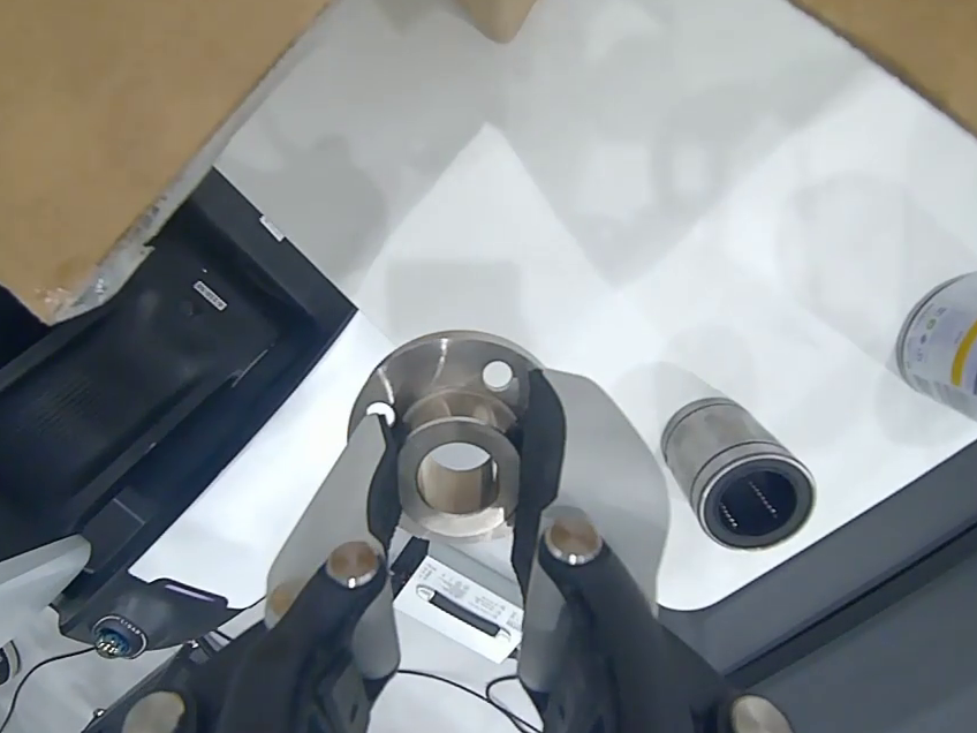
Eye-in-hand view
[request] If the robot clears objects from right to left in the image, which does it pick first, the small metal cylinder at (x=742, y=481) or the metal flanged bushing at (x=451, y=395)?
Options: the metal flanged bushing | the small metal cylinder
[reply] the small metal cylinder
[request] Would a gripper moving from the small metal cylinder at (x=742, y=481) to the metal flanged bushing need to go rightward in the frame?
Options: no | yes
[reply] no
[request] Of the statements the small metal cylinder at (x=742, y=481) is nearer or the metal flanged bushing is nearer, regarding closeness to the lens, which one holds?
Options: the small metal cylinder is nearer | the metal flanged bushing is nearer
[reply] the metal flanged bushing is nearer
